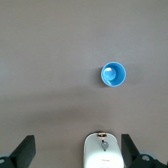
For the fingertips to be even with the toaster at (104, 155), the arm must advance 28.1 cm.
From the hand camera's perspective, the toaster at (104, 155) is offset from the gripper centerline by 20.5 cm down.
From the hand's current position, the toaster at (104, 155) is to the right.
